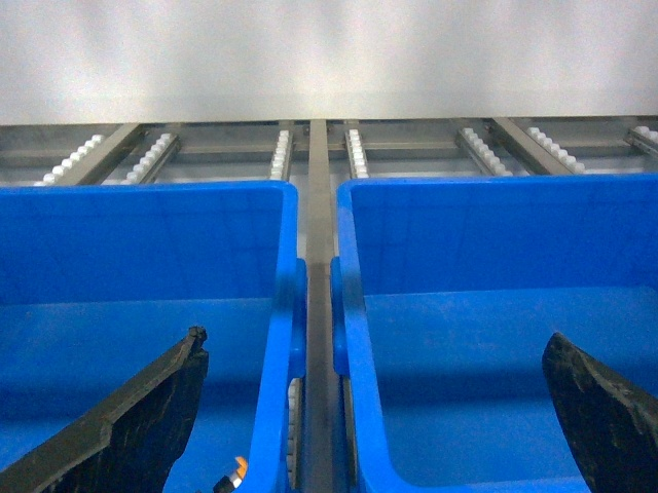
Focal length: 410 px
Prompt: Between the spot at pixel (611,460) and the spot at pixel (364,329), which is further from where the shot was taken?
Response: spot at pixel (364,329)

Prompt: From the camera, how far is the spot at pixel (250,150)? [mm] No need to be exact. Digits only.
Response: 1047

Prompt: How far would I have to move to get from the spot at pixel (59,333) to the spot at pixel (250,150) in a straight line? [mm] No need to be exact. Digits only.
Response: 673

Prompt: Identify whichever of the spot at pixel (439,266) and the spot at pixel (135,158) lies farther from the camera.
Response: spot at pixel (135,158)

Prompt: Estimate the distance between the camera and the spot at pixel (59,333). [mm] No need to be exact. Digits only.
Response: 489

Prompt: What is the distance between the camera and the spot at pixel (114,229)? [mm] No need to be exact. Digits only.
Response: 455

